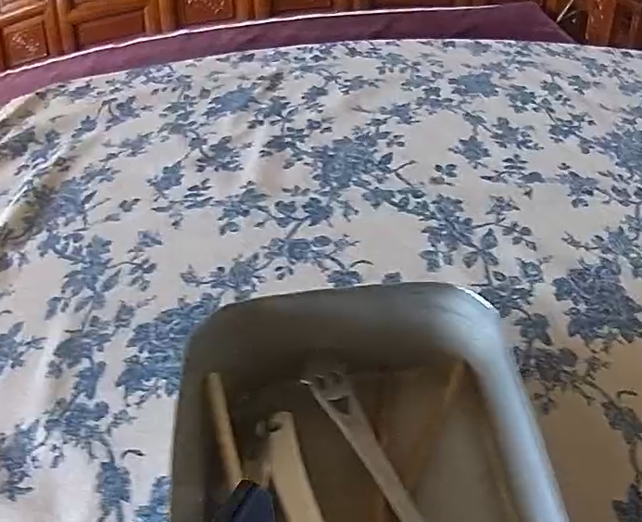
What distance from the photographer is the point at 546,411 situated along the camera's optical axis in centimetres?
23.6

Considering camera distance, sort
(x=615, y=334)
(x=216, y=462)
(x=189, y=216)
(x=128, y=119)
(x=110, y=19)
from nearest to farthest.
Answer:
(x=216, y=462), (x=615, y=334), (x=189, y=216), (x=128, y=119), (x=110, y=19)

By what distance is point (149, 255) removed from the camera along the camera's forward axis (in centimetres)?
35.6

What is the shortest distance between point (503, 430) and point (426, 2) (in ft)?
3.90

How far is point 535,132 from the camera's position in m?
0.45

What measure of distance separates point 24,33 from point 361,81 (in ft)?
3.72

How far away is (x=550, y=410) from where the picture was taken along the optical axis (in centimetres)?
23.5

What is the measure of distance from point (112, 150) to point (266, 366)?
32.6 centimetres

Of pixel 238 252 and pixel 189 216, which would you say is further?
pixel 189 216

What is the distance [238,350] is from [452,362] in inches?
3.73

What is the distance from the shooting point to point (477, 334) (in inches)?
8.93

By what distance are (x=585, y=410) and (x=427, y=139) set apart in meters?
0.27

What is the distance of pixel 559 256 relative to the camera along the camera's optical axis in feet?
1.04

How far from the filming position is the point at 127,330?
1.003 feet

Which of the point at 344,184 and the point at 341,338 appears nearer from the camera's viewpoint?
the point at 341,338

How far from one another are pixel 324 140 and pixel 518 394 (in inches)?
12.22

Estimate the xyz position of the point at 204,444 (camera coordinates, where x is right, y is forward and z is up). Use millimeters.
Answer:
(-47, 206, -67)

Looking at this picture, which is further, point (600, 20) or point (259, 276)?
point (600, 20)

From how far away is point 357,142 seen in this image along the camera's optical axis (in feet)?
1.46

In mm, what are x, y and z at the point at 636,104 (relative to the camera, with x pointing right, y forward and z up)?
(305, 494, 168)

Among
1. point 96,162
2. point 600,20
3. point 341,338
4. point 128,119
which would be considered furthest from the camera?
point 600,20

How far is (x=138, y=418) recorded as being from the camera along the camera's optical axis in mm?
259

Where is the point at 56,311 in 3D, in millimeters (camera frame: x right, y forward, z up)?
(-166, 326, -25)
